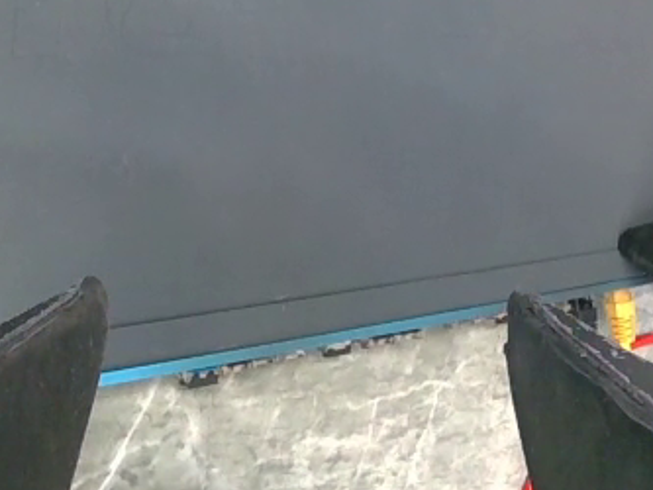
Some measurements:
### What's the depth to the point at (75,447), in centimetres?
13.7

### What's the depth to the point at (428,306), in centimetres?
34.2

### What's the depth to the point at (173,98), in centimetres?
30.4

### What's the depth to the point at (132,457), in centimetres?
32.7

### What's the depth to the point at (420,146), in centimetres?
34.8

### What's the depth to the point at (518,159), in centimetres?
37.0

